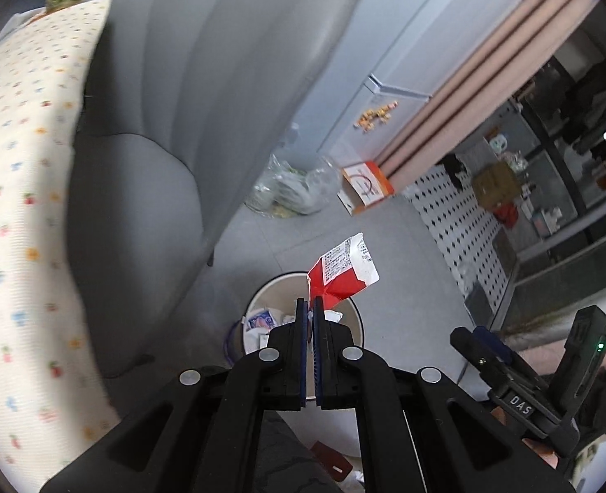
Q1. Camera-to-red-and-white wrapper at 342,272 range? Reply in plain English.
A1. It's roughly 0.149 m from the lens.

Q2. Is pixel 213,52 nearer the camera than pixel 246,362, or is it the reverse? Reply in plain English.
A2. Pixel 246,362.

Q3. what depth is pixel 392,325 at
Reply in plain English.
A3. Estimated at 1.028 m.

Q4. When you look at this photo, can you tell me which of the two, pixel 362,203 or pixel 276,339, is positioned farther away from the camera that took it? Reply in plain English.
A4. Probably pixel 362,203.

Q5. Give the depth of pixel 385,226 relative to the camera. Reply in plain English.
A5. Estimated at 1.243 m.

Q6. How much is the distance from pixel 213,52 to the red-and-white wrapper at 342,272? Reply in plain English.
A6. Close to 0.359 m.

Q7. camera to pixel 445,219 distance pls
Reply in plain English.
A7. That's 1.549 m.

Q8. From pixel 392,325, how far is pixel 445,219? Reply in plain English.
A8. ~0.951 m

